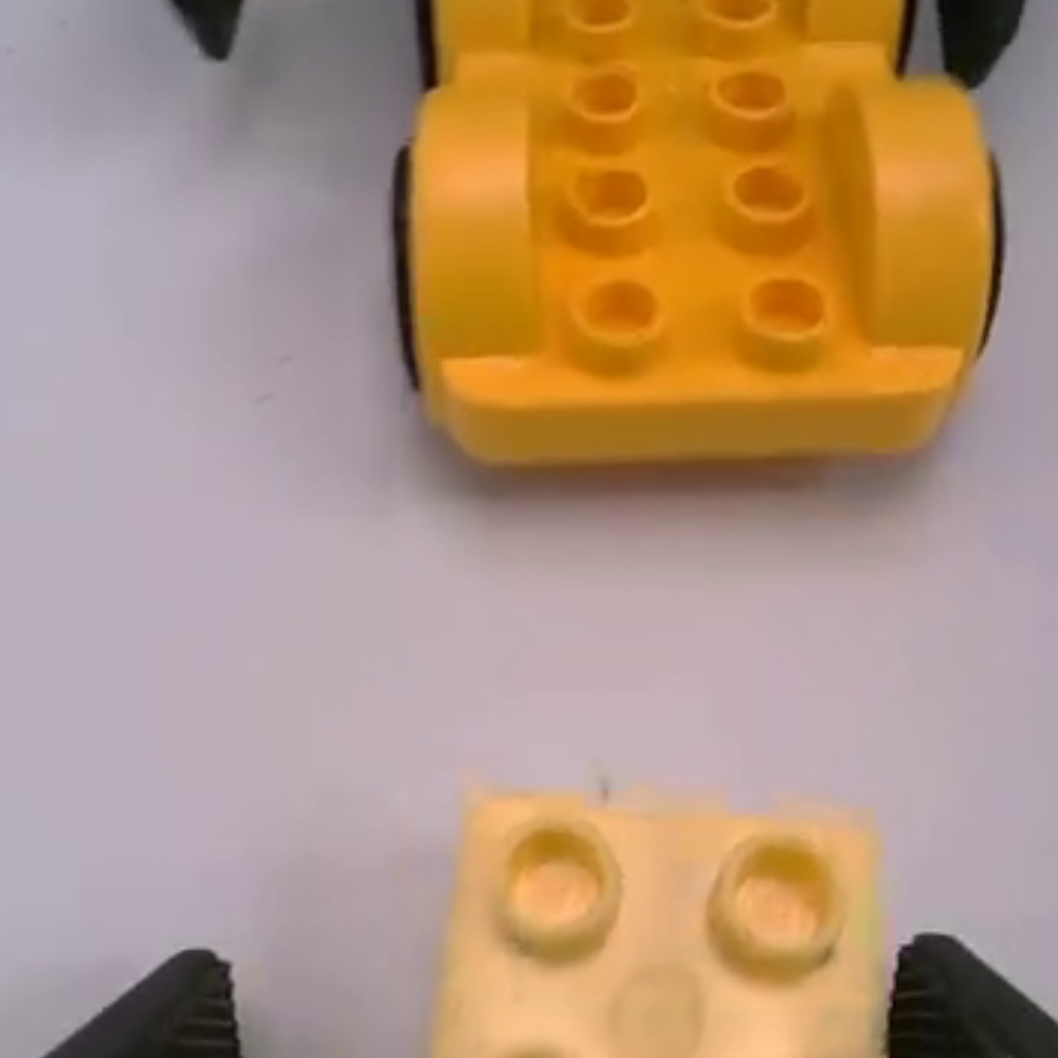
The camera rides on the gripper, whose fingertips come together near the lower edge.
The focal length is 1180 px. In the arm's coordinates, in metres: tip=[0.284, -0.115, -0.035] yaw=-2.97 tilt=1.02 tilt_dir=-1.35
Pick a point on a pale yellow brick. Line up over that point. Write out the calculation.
Pale yellow brick: at (656, 1008)
Going straight down, the gripper lands at: (566, 1011)
Gap right in the image ≈ 0.007 m
Gap up in the image ≈ -0.002 m
Image right, in the arm's axes = (cos(yaw), sin(yaw)) = (cos(-2.97), sin(-2.97)) = (-0.985, -0.171)
Image up, in the arm's axes = (-sin(yaw), cos(yaw)) = (0.171, -0.985)
Move = gap right × image right + gap up × image up = 0.007 × (-0.985, -0.171) + (-0.002) × (0.171, -0.985) = (-0.007, 0.001) m
New position = tip + move = (0.284, -0.115) + (-0.007, 0.001) = (0.277, -0.114) m
Distance to move = √((-0.007)² + 0.001²) = 0.007 m
Lined up before moving (within 0.02 m)? 0.007 < 0.02, so yes
